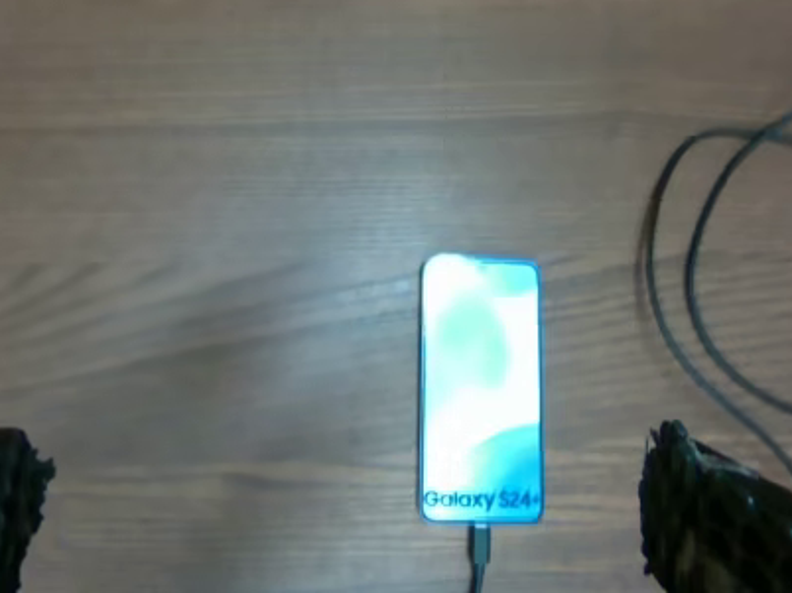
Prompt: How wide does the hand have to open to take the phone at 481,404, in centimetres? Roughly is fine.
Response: 8

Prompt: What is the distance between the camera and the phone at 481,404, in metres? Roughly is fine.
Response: 0.39

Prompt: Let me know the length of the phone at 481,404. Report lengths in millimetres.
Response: 159

